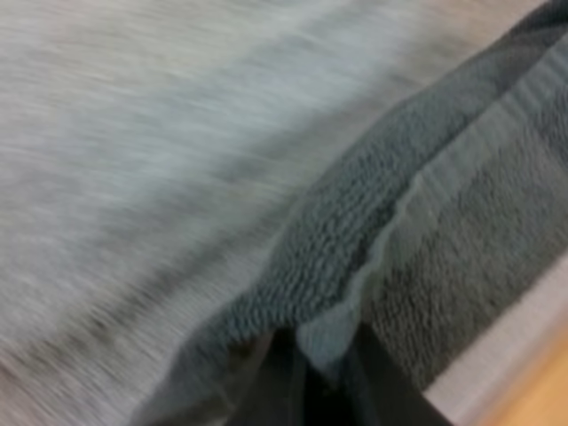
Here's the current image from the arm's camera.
Measured from the camera, the surface at 119,151 is 21.9 centimeters away.
Relative to the camera, the surface at 105,170 sits at a depth of 21.6 centimeters.
From the lens, the surface at 224,281 is about 23.4 centimeters away.
